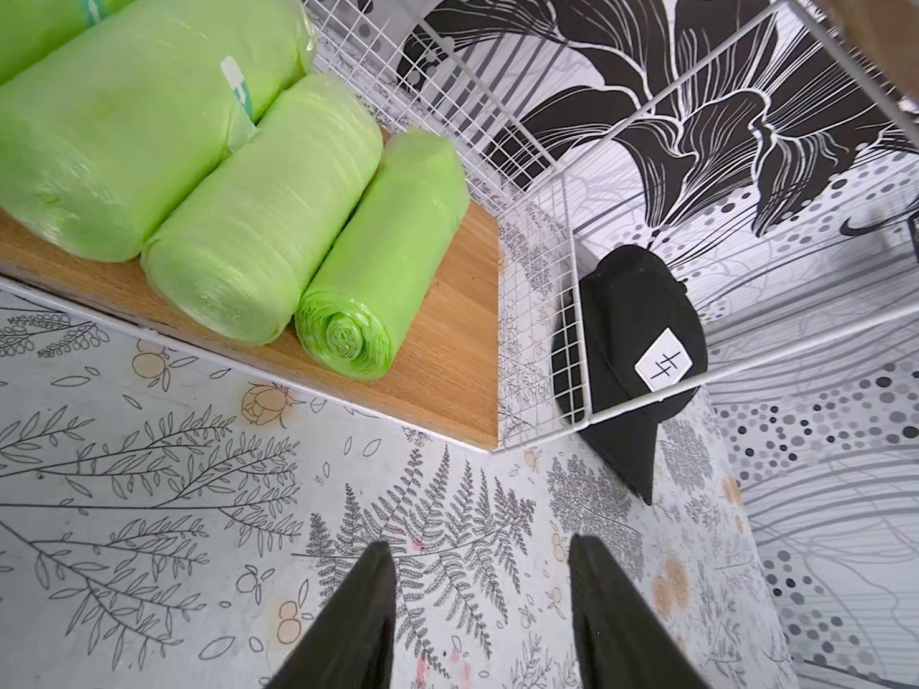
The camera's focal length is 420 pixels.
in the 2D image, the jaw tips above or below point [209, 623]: above
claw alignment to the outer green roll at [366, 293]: 1.9 inches left, 0.7 inches up
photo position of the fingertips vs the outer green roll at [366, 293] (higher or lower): lower
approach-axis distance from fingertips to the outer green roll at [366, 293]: 3.9 inches
